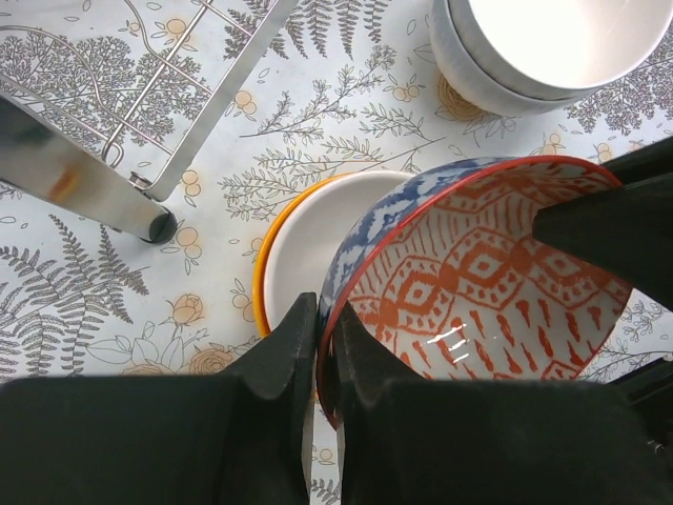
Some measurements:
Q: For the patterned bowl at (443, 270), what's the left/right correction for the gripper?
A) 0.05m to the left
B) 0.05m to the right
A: B
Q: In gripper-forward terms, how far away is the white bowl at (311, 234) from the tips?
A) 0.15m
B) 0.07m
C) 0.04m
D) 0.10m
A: B
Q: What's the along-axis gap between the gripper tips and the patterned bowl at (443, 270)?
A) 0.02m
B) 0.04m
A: A
